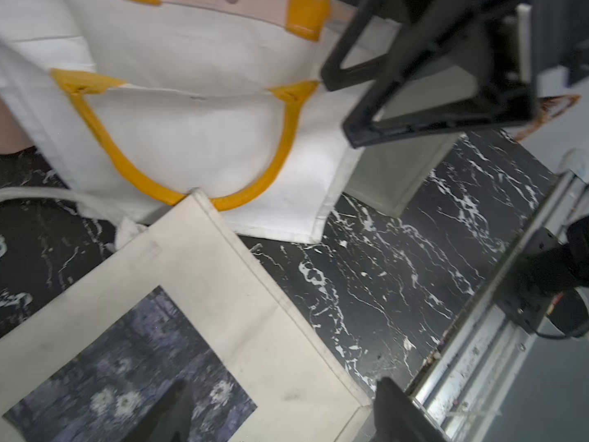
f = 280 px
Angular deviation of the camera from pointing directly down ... 31 deg
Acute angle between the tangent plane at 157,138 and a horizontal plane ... 82 deg
